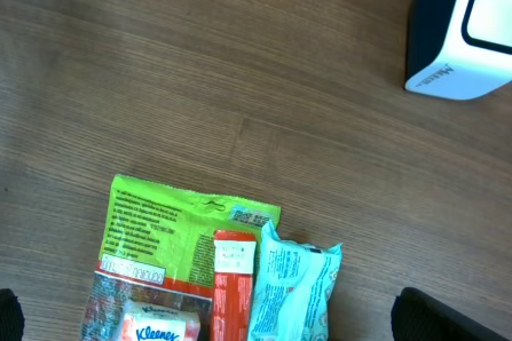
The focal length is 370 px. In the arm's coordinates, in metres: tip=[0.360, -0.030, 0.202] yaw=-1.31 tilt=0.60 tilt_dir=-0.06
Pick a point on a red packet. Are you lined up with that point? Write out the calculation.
Red packet: at (235, 244)
Going straight down, the gripper lands at: (153, 249)
Gap right in the picture ≈ 0.062 m
Gap up in the picture ≈ 0.004 m
Picture right, in the arm's axes = (cos(yaw), sin(yaw)) = (cos(-1.31), sin(-1.31)) = (0.258, -0.966)
Picture up, in the arm's axes = (-sin(yaw), cos(yaw)) = (0.966, 0.258)
Move = gap right · picture right + gap up · picture up = 0.062 · (0.258, -0.966) + 0.004 · (0.966, 0.258) = (0.020, -0.059) m
Target = tip + move = (0.360, -0.030) + (0.020, -0.059) = (0.380, -0.089) m
Length of the move = √(0.020² + (-0.059)²) = 0.062 m
Lined up (within 0.02 m)? 0.062 ≥ 0.02, so no
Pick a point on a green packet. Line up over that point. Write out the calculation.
Green packet: at (164, 217)
Going straight down, the gripper lands at: (153, 249)
Gap right in the picture ≈ 0.007 m
Gap up in the picture ≈ 0.024 m
Picture right, in the arm's axes = (cos(yaw), sin(yaw)) = (cos(-1.31), sin(-1.31)) = (0.258, -0.966)
Picture up, in the arm's axes = (-sin(yaw), cos(yaw)) = (0.966, 0.258)
Move = gap right · picture right + gap up · picture up = 0.007 · (0.258, -0.966) + 0.024 · (0.966, 0.258) = (0.025, -0.001) m
Target = tip + move = (0.360, -0.030) + (0.025, -0.001) = (0.385, -0.031) m
Length of the move = √(0.025² + (-0.001)²) = 0.025 m
Already lined up (within 0.02 m)? 0.025 ≥ 0.02, so no
